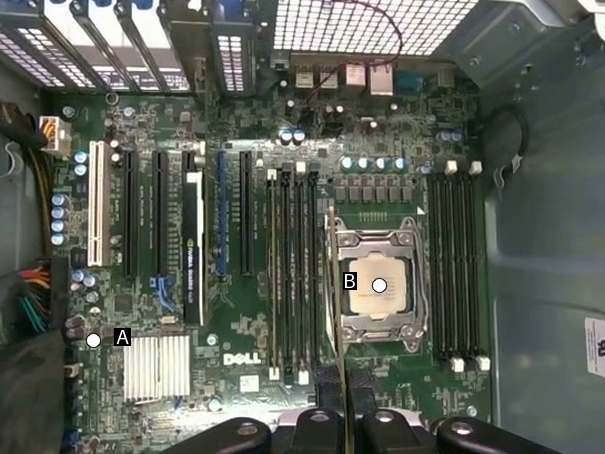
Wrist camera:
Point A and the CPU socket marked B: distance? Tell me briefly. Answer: It comes to 0.206 m.
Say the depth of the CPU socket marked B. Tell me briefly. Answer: Looks like 0.325 m.
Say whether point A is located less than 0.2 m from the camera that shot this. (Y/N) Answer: N.
